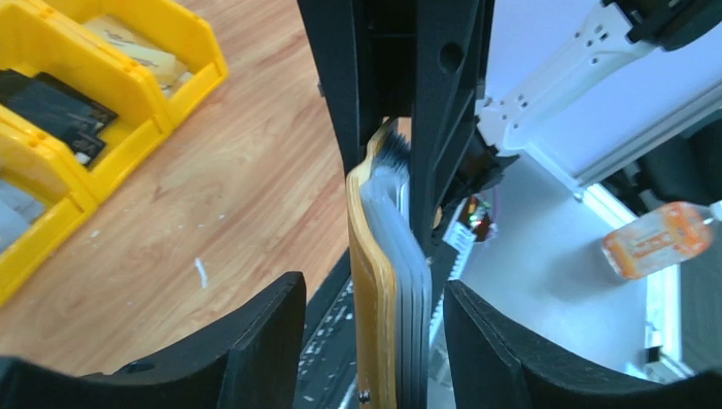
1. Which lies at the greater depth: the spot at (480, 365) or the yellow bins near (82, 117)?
the yellow bins near (82, 117)
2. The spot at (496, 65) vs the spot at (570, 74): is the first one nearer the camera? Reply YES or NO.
NO
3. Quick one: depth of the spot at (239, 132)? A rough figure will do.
58 cm
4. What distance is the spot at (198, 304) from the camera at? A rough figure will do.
45 cm
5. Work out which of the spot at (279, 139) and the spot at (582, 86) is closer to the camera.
the spot at (582, 86)
